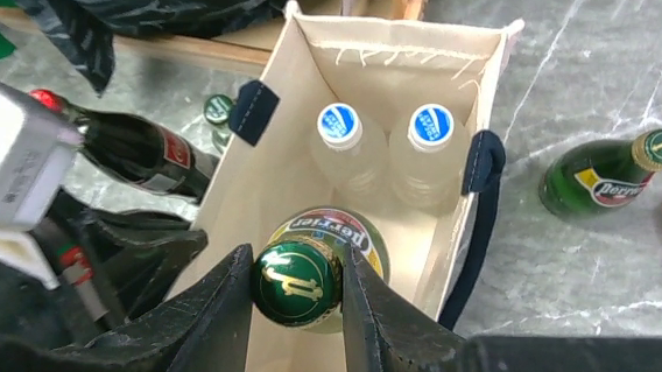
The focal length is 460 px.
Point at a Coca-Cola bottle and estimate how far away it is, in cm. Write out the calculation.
Position in the image: (145, 155)
Endpoints: (105, 171), (130, 114)
Size in the image = sqrt((130 - 105)^2 + (171 - 114)^2) = 62 px
True size ≈ 5.2 cm
Depth = focal length * true size / size in the image = 460 * 5.2 / 62 = 38.6 cm
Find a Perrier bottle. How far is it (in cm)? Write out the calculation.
Position in the image: (600, 175)
Endpoints: (602, 140), (619, 207)
Size in the image = sqrt((619 - 602)^2 + (207 - 140)^2) = 69 px
True size ≈ 5.8 cm
Depth = focal length * true size / size in the image = 460 * 5.8 / 69 = 38.7 cm
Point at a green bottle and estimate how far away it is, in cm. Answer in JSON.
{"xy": [302, 257], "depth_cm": 13.0}
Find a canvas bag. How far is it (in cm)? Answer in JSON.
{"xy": [382, 67], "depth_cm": 32.2}
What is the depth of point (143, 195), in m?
0.586
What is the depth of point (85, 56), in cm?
47.5
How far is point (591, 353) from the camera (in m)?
0.034
